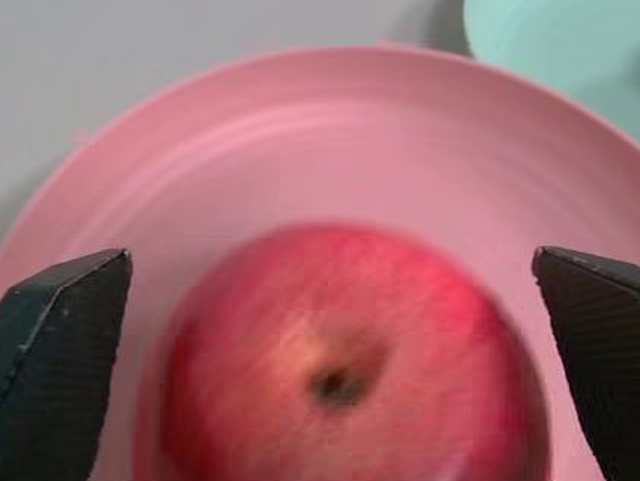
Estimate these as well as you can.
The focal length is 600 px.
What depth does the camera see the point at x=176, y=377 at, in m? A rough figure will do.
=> 0.09 metres
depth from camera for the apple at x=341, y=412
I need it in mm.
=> 86 millimetres
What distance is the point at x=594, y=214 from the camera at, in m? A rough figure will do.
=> 0.18 metres
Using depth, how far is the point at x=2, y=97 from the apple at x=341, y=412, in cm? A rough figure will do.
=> 21 centimetres
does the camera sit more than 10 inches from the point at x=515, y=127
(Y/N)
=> N
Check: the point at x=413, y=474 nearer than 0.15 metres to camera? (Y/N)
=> Y
